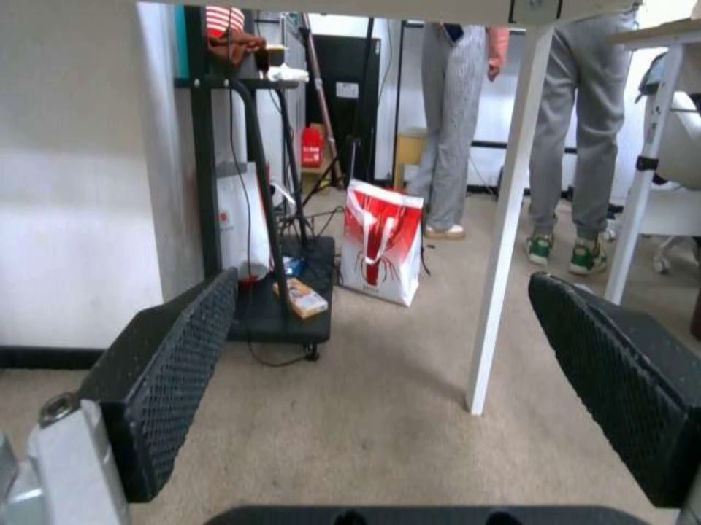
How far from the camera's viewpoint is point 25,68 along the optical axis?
0.73 m

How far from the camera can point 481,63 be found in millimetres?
1665

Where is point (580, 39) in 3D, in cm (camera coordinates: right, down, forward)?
(96.3, -70.8, 148.2)

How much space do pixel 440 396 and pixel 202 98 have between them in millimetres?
824

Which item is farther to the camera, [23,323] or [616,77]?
[616,77]

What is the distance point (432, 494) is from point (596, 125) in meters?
1.54

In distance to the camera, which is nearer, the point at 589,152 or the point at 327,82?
the point at 589,152

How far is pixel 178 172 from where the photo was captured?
36.85 inches

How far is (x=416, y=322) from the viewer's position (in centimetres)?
121.6

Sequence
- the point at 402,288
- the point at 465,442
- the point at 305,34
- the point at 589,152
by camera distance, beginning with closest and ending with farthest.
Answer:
the point at 465,442 → the point at 402,288 → the point at 589,152 → the point at 305,34

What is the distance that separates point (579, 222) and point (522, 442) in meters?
1.23

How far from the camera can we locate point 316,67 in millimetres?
2535

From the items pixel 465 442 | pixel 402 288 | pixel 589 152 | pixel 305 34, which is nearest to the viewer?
pixel 465 442

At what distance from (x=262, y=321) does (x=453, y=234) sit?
1258mm

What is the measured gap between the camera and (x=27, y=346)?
902 mm

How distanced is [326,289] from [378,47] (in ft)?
6.04

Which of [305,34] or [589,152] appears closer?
[589,152]

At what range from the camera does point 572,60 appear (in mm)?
1539

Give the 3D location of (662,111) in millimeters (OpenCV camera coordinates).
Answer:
(941, -342, 1064)

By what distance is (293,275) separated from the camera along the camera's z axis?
1.23 metres

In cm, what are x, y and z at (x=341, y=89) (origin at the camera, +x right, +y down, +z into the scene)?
(-7.7, -95.6, 260.5)

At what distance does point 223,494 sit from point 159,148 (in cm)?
60.2

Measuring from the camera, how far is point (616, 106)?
5.094 ft
